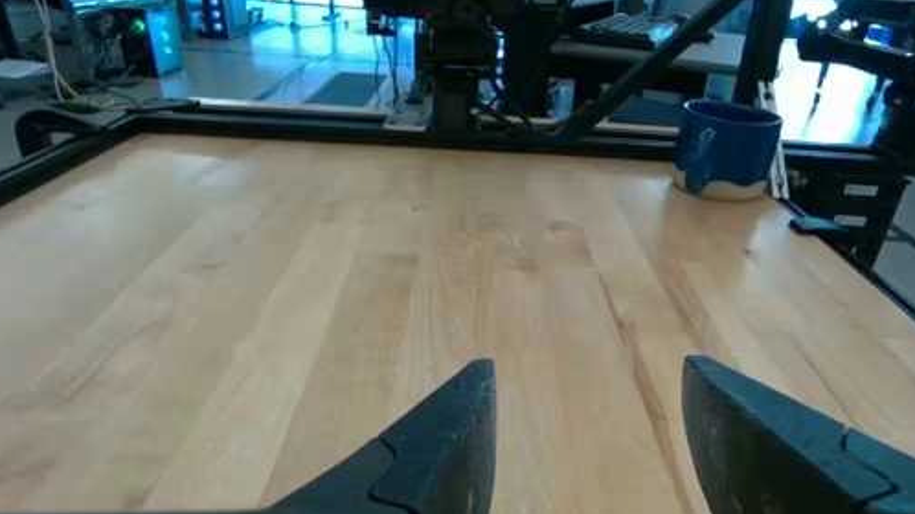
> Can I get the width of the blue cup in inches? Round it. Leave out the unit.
4
